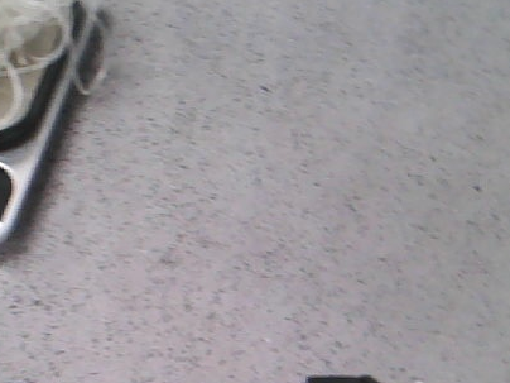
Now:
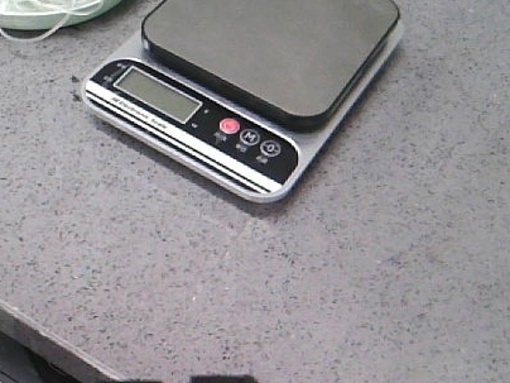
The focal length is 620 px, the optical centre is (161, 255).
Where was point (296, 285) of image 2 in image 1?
[59, 335]
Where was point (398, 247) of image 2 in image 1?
[165, 243]
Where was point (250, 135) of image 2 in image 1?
out of view
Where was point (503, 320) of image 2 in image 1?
[298, 285]
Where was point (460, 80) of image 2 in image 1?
[183, 30]
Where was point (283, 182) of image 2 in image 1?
[1, 217]
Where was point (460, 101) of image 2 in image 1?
[189, 54]
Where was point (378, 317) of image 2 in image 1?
[164, 337]
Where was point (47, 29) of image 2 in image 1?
out of view
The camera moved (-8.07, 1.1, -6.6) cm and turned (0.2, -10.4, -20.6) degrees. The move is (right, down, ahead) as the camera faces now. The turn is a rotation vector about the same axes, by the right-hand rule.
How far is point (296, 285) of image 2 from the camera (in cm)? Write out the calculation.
Same point in image 1: (59, 335)
Lens distortion: small
With the camera's turn undone = (59, 335) rotated by (-0.2, 10.4, 20.6) degrees = (148, 315)
Parallax in x = 148 - 296 = -148 px
Pixels from centre = 148 - 161 = -13 px
Depth = (focal length * move right - pixels from centre * move ahead) / parallax = (620 * (-8.07) - (-13) * (-6.6)) / (-148) = (-5003.4 - 85.8) / (-148) = -5089.2 / (-148) = 34.4 cm
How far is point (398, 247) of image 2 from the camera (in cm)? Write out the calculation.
Same point in image 1: (165, 243)
Lens distortion: small
With the camera's turn undone = (165, 243) rotated by (-0.2, 10.4, 20.6) degrees = (280, 267)
Parallax in x = 280 - 398 = -118 px
Pixels from centre = 280 - 161 = 119 px
Depth = (focal length * move right - pixels from centre * move ahead) / parallax = (620 * (-8.07) - 119 * (-6.6)) / (-118) = (-5003.4 - (-785.4)) / (-118) = -4218 / (-118) = 35.7 cm
